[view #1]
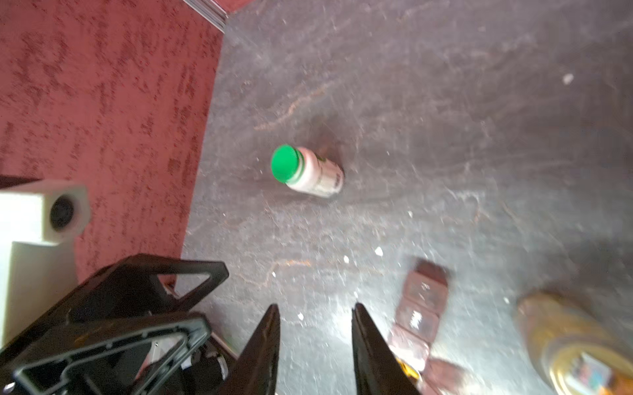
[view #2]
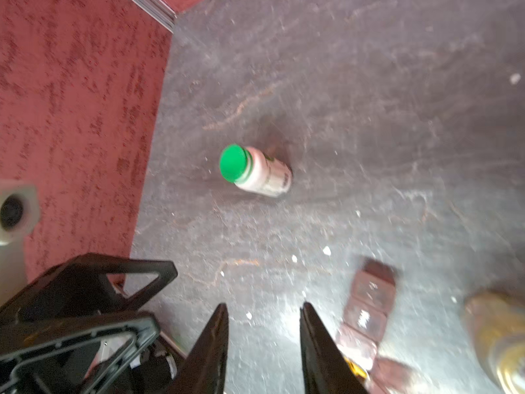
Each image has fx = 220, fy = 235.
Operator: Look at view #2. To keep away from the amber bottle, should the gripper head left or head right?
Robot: left
